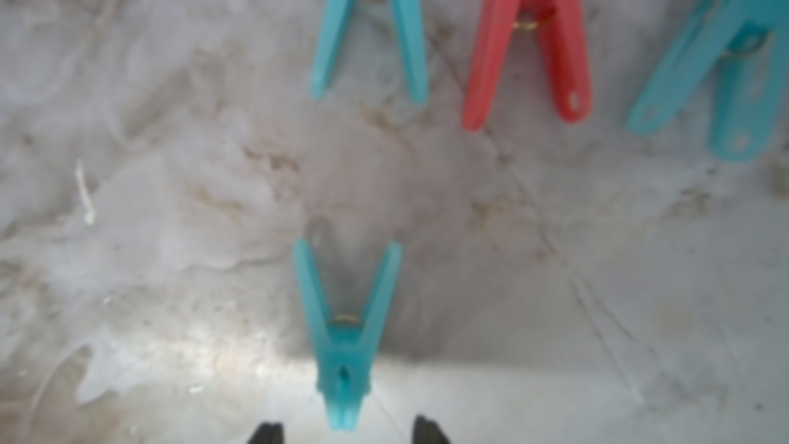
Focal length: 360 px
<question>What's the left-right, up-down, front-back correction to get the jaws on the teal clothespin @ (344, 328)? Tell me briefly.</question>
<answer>Estimate: 0.003 m left, 0.016 m up and 0.023 m forward.</answer>
